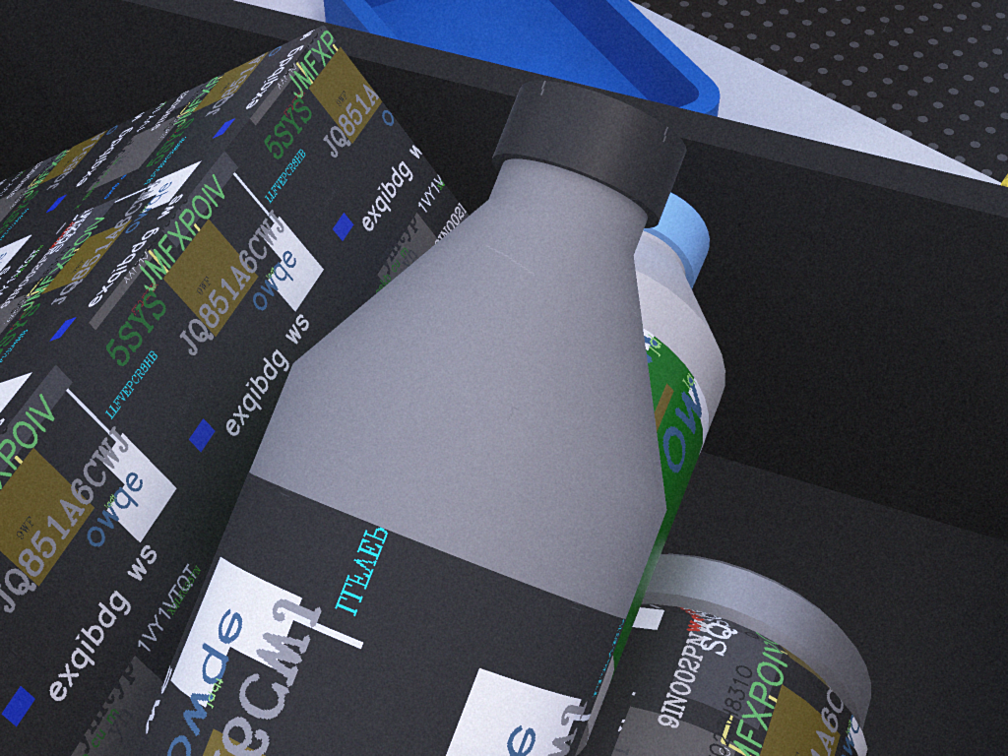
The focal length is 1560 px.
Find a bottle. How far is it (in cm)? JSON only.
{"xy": [451, 480], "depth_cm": 22.5}
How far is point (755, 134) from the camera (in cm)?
39.3
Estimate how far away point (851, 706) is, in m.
0.35
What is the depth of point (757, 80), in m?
0.60
